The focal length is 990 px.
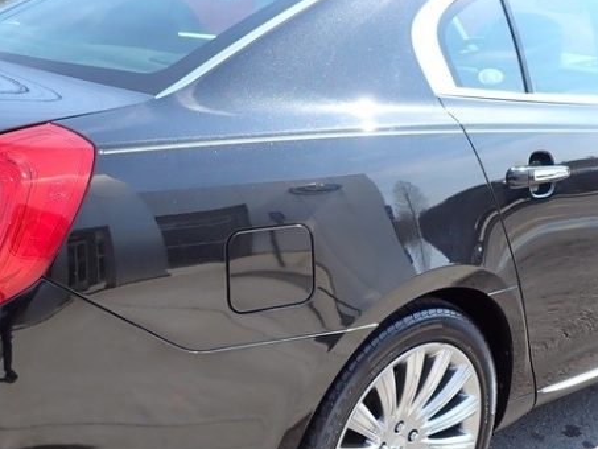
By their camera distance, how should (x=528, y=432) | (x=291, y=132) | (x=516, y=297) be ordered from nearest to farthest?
(x=291, y=132) → (x=516, y=297) → (x=528, y=432)

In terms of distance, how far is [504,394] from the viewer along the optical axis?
9.67ft

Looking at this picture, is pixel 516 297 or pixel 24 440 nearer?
pixel 24 440

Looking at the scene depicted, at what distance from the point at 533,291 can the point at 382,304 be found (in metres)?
0.71

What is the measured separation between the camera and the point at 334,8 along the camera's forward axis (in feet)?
8.34

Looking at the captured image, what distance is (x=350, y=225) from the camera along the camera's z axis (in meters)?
2.28

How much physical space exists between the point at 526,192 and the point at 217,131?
1026mm

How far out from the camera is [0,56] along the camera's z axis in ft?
8.32

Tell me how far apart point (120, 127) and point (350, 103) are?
64cm

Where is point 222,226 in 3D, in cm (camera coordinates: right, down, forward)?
(-16, 0, 206)

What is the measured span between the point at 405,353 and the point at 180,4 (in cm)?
113

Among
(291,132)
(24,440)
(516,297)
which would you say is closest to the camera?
(24,440)

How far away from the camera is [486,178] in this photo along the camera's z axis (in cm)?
264

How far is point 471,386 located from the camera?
9.00ft

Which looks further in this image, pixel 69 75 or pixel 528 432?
pixel 528 432

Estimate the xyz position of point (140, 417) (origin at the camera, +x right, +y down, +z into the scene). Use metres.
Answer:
(-0.33, 0.40, 2.01)

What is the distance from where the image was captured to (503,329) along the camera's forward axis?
9.25ft

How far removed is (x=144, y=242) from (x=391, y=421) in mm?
920

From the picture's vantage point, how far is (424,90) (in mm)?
2608

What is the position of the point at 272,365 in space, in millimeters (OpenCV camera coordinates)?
(-58, 309, 2156)

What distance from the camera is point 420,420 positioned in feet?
8.57

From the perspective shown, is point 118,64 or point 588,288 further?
point 588,288

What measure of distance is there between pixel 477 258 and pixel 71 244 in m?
1.15
